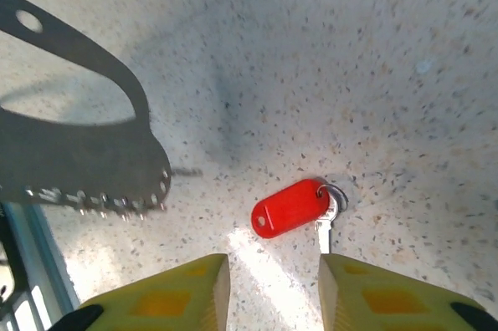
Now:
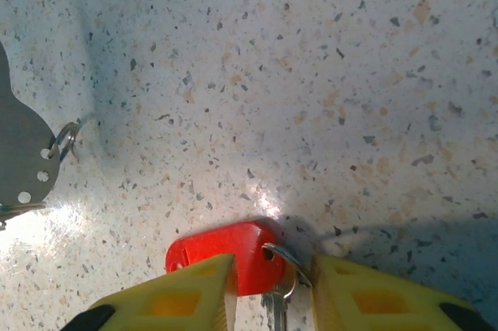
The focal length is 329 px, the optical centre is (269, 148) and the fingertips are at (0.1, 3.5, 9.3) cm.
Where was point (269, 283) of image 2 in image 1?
[319, 213]
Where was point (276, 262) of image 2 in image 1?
[323, 198]
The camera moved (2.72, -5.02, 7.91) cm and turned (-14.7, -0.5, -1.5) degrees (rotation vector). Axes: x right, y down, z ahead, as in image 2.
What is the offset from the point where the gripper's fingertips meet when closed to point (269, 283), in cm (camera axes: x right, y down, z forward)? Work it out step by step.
In image 1: (319, 213)
Lens distortion: small
With the camera's turn undone = (319, 213) rotated by (14.7, 0.5, 1.5) degrees = (320, 129)
Shift in y = 129 - 283 = -154 px
Pixels from centre = 129 - 148 = -19 px
Depth = (focal length × move down - pixels from centre × move ahead) / shift = (329 × (-5.02) - (-19) × 7.91) / (-154) = (-1651.58 - (-150.29)) / (-154) = -1501.29 / (-154) = 9.7 cm
Right of the camera = (x - centre x) × depth / focal length = (269 - 269) × 9.7 / 329 = 0.0 cm
Down from the camera = (y - centre y) × depth / focal length = (283 - 148) × 9.7 / 329 = 4.0 cm
Offset = (right, down, depth) - fingertips = (0.0, 4.0, 9.7) - (0.1, 3.5, 9.3) = (-0.1, 0.5, 0.4) cm
Is that point where the fingertips would close? yes
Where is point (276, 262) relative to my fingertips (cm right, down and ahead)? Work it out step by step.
In image 1: (323, 198)
Lens distortion: small
With the camera's turn undone = (323, 198) rotated by (14.7, 0.5, 1.5) degrees = (325, 115)
Shift in y = 115 - 262 = -147 px
Pixels from centre = 115 - 148 = -33 px
Depth = (focal length × move down - pixels from centre × move ahead) / shift = (329 × (-5.02) - (-33) × 7.91) / (-147) = (-1651.58 - (-261.03)) / (-147) = -1390.55 / (-147) = 9.5 cm
Right of the camera = (x - centre x) × depth / focal length = (276 - 269) × 9.5 / 329 = 0.2 cm
Down from the camera = (y - centre y) × depth / focal length = (262 - 148) × 9.5 / 329 = 3.3 cm
Offset = (right, down, depth) - fingertips = (0.2, 3.3, 9.5) - (0.1, 3.5, 9.3) = (0.1, -0.2, 0.2) cm
Is that point where the fingertips would close? yes
